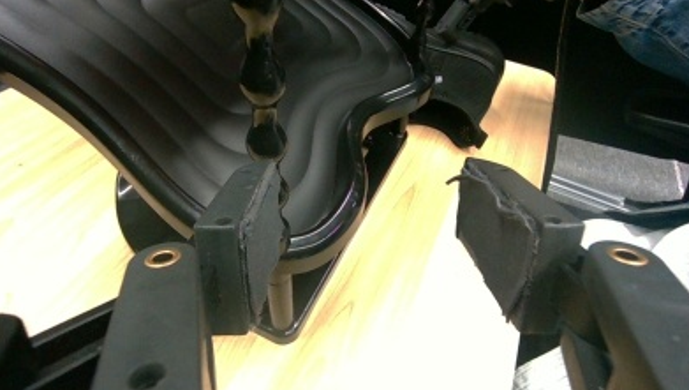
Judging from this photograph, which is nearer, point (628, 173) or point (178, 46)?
point (178, 46)

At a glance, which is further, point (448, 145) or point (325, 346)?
point (448, 145)

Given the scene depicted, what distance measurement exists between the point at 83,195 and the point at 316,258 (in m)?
0.264

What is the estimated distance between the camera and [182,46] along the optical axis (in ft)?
0.774

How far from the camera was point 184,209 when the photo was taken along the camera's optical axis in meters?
0.188

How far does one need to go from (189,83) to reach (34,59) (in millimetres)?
73

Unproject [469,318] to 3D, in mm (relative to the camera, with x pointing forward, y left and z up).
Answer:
(298, -98, -96)

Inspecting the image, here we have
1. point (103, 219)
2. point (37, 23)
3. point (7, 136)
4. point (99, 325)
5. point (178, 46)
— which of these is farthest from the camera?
point (7, 136)

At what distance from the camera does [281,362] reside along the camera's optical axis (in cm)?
26.4

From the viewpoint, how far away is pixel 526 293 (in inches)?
3.15

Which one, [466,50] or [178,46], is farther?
[466,50]

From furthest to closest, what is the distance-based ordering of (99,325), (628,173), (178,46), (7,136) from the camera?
(628,173)
(7,136)
(178,46)
(99,325)

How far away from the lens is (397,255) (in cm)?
33.3

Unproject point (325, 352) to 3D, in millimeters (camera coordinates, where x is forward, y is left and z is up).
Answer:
(271, 14, -112)

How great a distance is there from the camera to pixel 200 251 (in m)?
0.076

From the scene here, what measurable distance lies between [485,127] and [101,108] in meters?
0.407

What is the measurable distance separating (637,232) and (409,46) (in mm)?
335

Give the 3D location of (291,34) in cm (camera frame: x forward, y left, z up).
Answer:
(29.9, 4.2, 12.6)

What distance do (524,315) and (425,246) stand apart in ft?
0.862

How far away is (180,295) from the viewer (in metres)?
0.063

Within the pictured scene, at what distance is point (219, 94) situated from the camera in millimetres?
236

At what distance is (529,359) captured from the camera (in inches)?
13.47

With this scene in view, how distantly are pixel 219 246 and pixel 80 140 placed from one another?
411 millimetres
